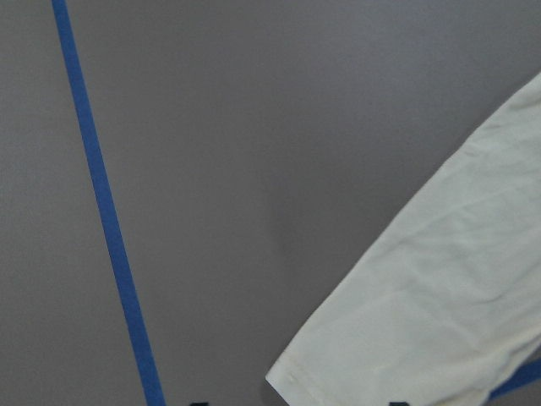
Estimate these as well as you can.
depth reading for the spot at pixel <481, 385>: 22.8 cm
the spot at pixel <350, 358> distance to camera: 23.1 cm
camera range to the spot at pixel <334, 271>: 24.7 cm
camera depth of the spot at pixel <202, 43>: 28.9 cm
deeper object, the spot at pixel <77, 304> vs the spot at pixel <107, 41>: The spot at pixel <107, 41>
the spot at pixel <231, 123> observed depth: 27.2 cm
Distance (the spot at pixel <334, 271>, the spot at pixel <481, 385>): 10.6 cm
